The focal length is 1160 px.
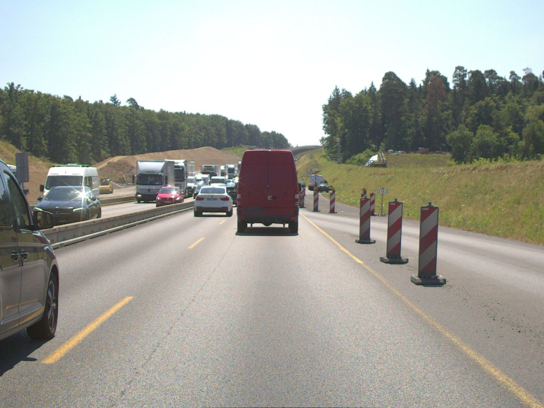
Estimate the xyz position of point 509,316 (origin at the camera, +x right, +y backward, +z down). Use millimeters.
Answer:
(2761, -13543, 1297)

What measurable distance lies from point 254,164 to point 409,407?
27.8 m

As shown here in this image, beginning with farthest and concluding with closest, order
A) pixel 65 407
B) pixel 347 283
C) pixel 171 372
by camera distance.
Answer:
pixel 347 283, pixel 171 372, pixel 65 407

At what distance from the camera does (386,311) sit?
14034 millimetres

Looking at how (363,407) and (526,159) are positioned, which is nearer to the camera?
(363,407)

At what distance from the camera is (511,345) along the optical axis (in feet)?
36.4

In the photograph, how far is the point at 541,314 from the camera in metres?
13.9

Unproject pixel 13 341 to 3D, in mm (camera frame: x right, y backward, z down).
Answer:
(-2137, -9660, 1130)

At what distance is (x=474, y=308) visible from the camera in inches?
569

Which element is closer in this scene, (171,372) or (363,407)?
(363,407)

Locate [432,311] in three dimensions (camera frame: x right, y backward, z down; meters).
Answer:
(1.93, -13.97, 1.29)

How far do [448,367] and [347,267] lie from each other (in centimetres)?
1174

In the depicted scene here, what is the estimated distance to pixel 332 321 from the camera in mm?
12903

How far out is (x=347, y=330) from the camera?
39.7ft

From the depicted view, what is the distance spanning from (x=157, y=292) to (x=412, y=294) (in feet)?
11.6

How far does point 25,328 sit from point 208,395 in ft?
11.3

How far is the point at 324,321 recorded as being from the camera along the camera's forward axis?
1301 centimetres

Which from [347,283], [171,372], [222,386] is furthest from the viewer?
[347,283]

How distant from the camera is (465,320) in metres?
13.1

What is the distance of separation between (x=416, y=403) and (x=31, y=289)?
3.55 metres

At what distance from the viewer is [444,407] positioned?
7996mm

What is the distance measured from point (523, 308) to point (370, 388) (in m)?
6.21
